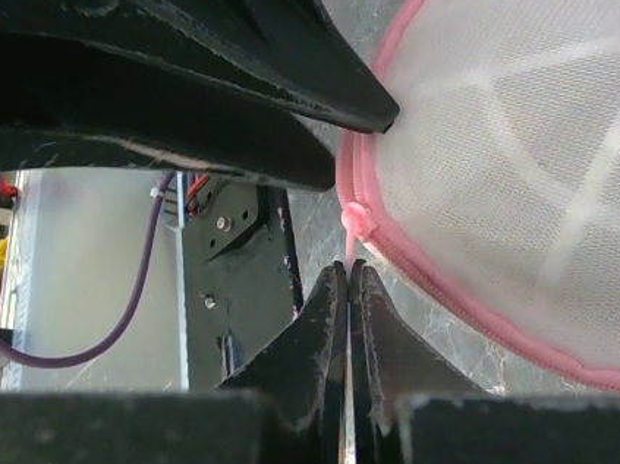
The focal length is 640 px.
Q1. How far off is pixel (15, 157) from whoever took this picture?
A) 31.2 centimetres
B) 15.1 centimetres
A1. B)

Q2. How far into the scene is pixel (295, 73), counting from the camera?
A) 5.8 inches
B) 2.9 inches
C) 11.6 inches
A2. A)

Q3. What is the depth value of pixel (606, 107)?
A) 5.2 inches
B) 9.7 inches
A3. A)

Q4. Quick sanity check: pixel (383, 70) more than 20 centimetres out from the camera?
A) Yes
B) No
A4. B)

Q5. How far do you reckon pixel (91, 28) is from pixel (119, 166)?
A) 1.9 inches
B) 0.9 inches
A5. A)

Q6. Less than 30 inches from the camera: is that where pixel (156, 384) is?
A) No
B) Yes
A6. B)

